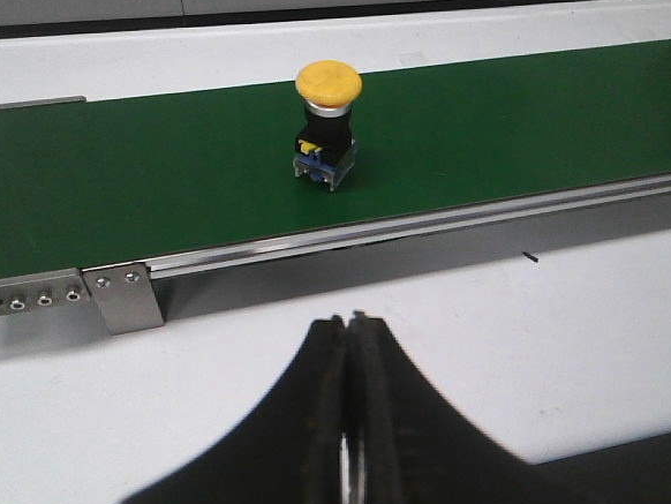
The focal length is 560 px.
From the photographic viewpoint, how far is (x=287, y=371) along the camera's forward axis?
0.095m

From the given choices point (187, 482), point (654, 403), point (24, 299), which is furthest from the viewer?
point (654, 403)

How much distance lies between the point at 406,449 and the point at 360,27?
60.8 centimetres

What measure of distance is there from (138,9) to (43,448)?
17.29 inches

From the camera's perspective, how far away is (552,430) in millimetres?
352

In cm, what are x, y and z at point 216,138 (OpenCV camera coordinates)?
(-8.3, -7.9, 39.4)

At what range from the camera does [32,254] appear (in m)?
0.328

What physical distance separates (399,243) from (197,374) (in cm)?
17.5

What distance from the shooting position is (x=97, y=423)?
342 millimetres

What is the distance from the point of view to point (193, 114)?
40.8 centimetres

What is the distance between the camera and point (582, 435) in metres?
0.352

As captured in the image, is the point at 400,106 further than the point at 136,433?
Yes

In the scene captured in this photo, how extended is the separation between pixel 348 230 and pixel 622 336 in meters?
0.208

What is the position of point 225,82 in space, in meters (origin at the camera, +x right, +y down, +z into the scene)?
(-0.106, -0.164, 0.543)

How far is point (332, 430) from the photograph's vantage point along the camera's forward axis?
0.265ft

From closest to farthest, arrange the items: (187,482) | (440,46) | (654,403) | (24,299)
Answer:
1. (187,482)
2. (24,299)
3. (654,403)
4. (440,46)

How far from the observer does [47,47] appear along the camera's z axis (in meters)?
0.558

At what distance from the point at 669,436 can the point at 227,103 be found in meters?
0.369

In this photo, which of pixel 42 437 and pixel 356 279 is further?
pixel 356 279

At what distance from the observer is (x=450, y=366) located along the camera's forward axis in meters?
0.375

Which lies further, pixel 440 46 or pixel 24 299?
pixel 440 46

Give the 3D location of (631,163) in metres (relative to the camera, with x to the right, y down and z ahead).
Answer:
(0.211, -0.063, 0.399)

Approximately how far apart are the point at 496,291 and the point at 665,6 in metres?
0.521
